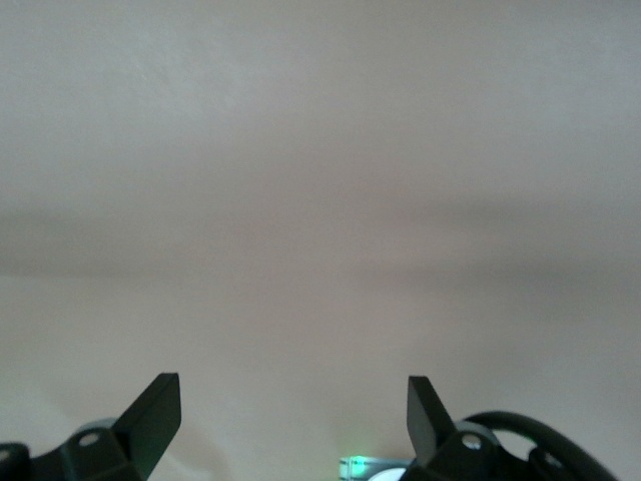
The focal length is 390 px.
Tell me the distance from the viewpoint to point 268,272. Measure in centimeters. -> 59.4 cm.
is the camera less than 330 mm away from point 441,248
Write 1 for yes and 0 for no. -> 0
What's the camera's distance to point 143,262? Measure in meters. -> 0.601 m.
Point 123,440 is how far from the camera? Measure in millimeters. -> 112 mm.
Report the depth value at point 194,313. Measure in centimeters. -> 62.3 cm.
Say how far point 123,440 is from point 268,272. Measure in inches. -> 19.0 in.
